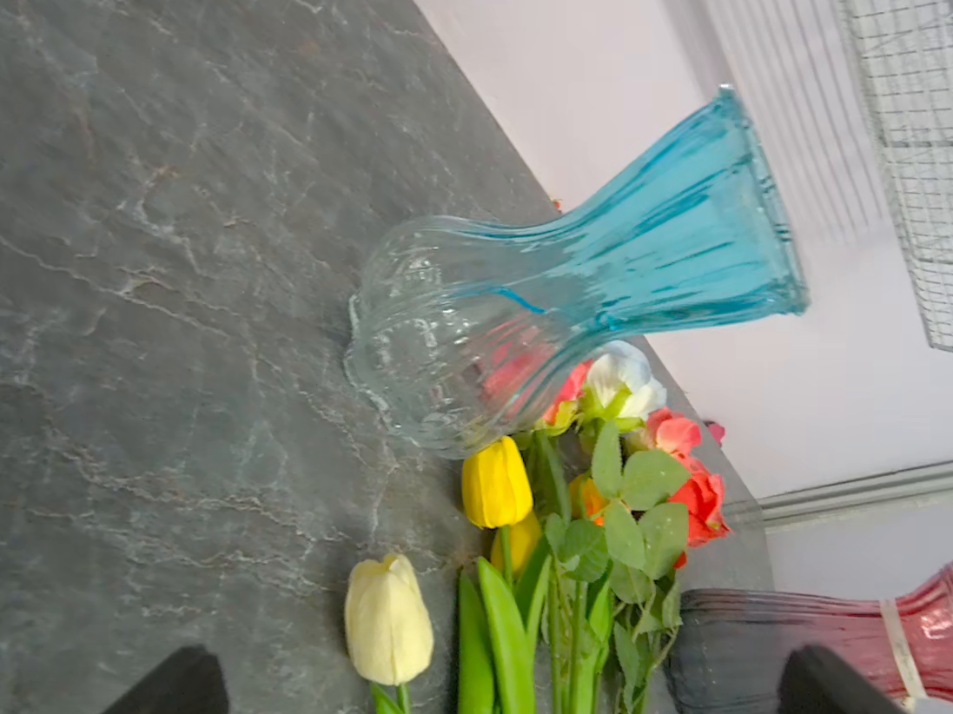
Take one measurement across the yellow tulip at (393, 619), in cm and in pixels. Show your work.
Actual size ≈ 3.2 cm
Edges: (345, 630), (428, 613)
Size in the image = √((428 - 345)² + (630 - 613)²) = 85 px
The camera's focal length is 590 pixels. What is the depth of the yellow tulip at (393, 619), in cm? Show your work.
Depth = focal length · actual size / size in the image = 590 · 3.2 / 85 = 22.2 cm
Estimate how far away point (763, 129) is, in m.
0.544
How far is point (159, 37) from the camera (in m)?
0.254
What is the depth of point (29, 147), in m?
0.198
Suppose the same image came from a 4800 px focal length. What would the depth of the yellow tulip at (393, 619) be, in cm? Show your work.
Depth = focal length · actual size / size in the image = 4800 · 3.2 / 85 = 180.7 cm
